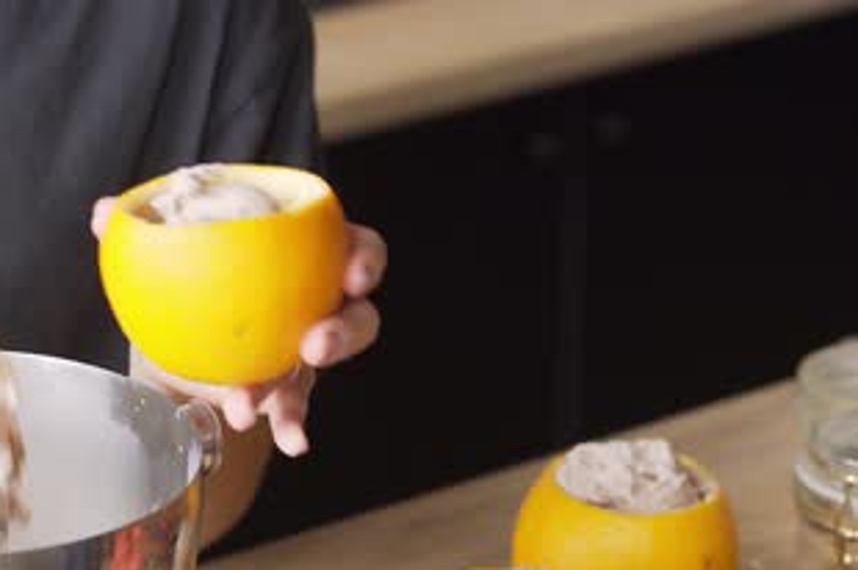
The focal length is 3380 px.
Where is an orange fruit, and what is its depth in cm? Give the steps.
Pixel: (225, 278)
Edge pixels: (112, 308), (347, 244)
Apparent size = √((347 - 112)² + (308 - 244)²) = 244 px
Physical size ≈ 8.9 cm
Depth = focal length × physical size / apparent size = 3380 × 8.9 / 244 = 123.3 cm
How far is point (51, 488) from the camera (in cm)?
126.7
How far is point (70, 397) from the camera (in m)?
1.254
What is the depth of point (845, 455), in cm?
142.8
